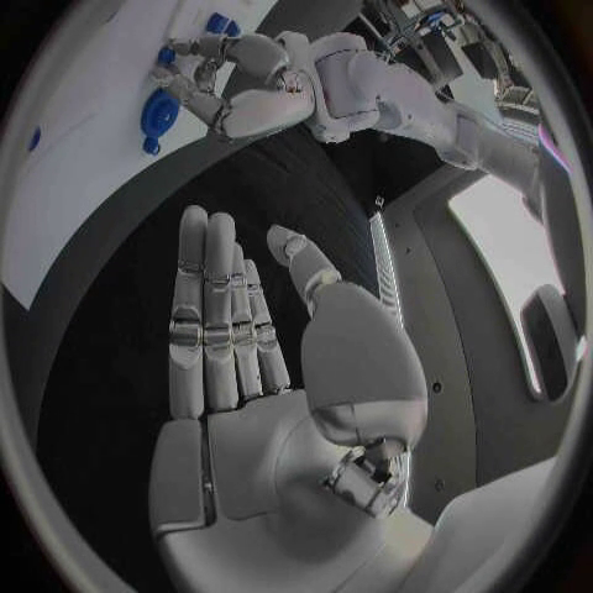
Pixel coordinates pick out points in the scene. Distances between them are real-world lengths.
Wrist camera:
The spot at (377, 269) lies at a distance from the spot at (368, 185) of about 134 cm.
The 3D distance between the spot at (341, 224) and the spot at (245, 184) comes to 120 cm.
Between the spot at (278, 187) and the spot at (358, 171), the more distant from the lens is the spot at (358, 171).
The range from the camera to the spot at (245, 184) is 95 cm.
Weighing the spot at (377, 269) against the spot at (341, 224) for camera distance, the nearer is the spot at (341, 224).
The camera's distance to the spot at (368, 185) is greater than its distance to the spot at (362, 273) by 75 cm.
